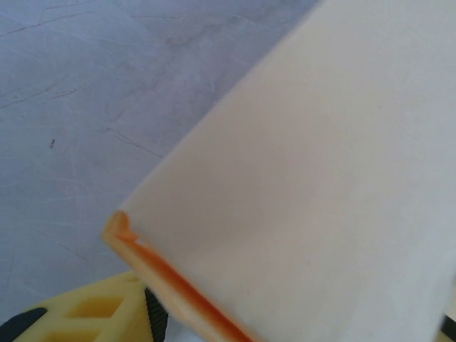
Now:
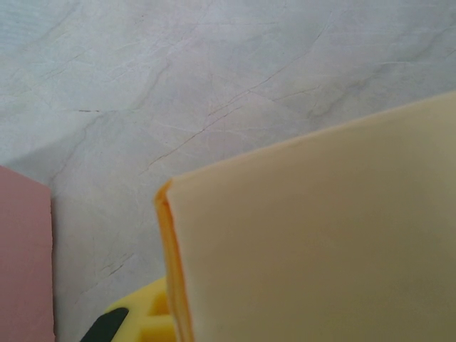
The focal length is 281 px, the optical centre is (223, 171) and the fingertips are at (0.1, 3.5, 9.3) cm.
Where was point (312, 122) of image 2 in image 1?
[170, 49]
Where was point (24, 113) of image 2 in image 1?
out of view
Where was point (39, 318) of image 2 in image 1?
out of view
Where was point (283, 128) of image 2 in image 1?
[142, 49]
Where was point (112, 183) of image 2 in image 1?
out of view
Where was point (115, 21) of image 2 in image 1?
out of view
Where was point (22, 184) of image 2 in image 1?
out of view
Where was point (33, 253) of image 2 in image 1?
out of view
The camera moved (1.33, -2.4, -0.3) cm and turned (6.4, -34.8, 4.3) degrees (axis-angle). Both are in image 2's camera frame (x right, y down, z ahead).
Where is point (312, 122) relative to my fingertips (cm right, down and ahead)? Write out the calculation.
Same point in image 1: (170, 49)
Lens distortion: small
Without the rotation = (170, 49) rotated by (-6.4, 34.8, -4.3) degrees = (339, 77)
Parallax in y = 77 - 122 = -45 px
Pixels from centre = 77 - 171 = -94 px
Depth = (focal length · move down - pixels from centre · move ahead) / parallax = (281 · (-2.4) - (-94) · (-0.3)) / (-45) = (-674.4 - 28.2) / (-45) = -702.6 / (-45) = 15.6 cm
Right of the camera = (x - centre x) · depth / focal length = (312 - 223) · 15.6 / 281 = 4.9 cm
Down from the camera = (y - centre y) · depth / focal length = (122 - 171) · 15.6 / 281 = -2.7 cm
From the fingertips = (right, down, depth) - fingertips = (4.9, -2.7, 15.6) - (0.1, 3.5, 9.3) = (4.8, -6.2, 6.3) cm
Between the fingers? no
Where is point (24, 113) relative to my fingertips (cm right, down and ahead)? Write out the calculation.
Same point in image 1: out of view, so can't triangulate
Depth ≈ 21.1 cm
Right of the camera ≈ -15.2 cm
Down from the camera ≈ -4.4 cm
From the fingertips = (right, down, depth) - fingertips = (-15.2, -4.4, 21.1) - (0.1, 3.5, 9.3) = (-15.3, -7.9, 11.8) cm
Between the fingers? no
